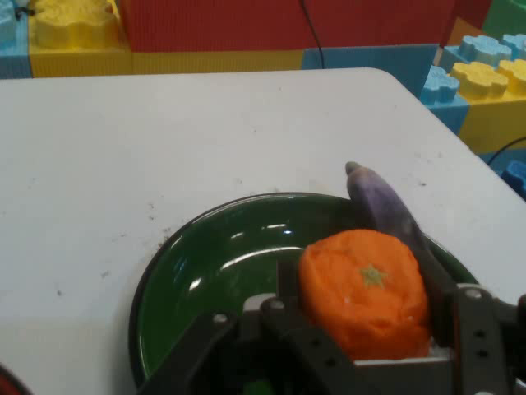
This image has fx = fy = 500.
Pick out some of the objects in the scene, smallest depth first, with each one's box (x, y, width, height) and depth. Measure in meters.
1. purple eggplant: [346, 162, 110, 182], 0.342 m
2. dark green plate: [129, 193, 347, 192], 0.350 m
3. blue toy block: [0, 15, 32, 64], 0.772 m
4. blue toy block: [0, 0, 16, 43], 0.777 m
5. red toy block: [119, 0, 335, 52], 0.796 m
6. yellow toy block: [28, 0, 105, 77], 0.801 m
7. yellow toy block: [133, 50, 170, 24], 0.850 m
8. blue toy block: [302, 44, 136, 53], 1.004 m
9. blue toy block: [420, 66, 49, 68], 1.121 m
10. yellow toy block: [450, 59, 76, 95], 1.205 m
11. blue toy block: [439, 35, 73, 37], 1.318 m

